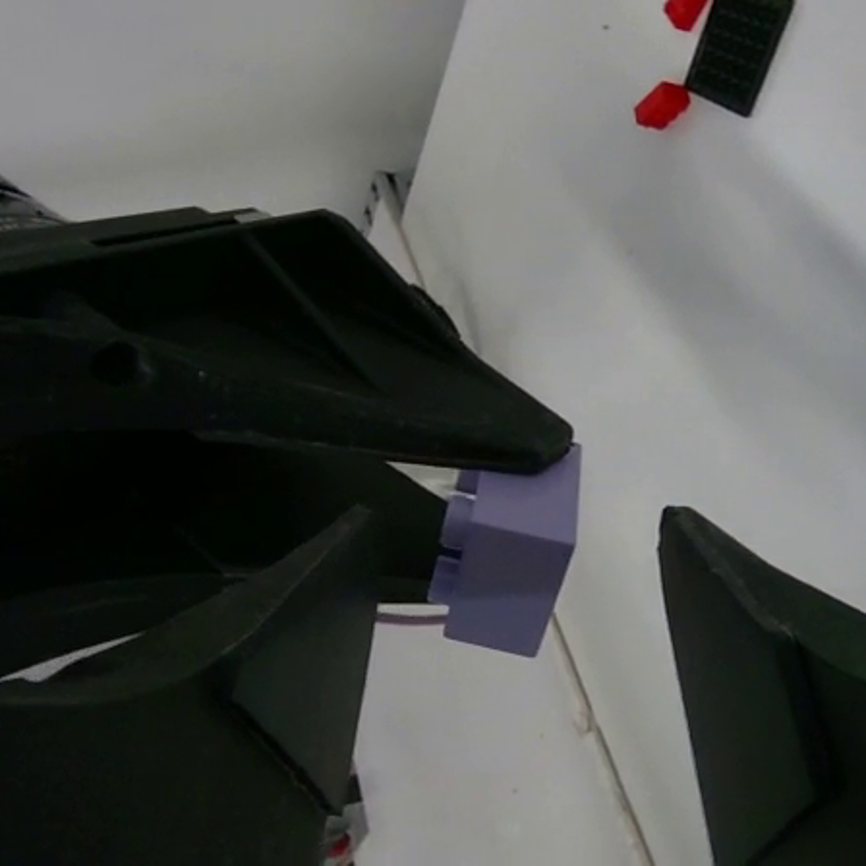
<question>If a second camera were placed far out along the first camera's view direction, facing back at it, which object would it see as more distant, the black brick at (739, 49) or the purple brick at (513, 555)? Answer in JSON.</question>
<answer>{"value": "the purple brick"}</answer>
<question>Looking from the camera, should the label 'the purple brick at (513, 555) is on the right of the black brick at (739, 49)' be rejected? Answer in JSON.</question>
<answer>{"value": "yes"}</answer>
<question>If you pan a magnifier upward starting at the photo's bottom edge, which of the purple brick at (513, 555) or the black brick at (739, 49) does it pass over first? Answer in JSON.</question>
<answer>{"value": "the purple brick"}</answer>
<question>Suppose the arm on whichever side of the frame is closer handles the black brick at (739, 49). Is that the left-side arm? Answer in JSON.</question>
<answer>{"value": "no"}</answer>
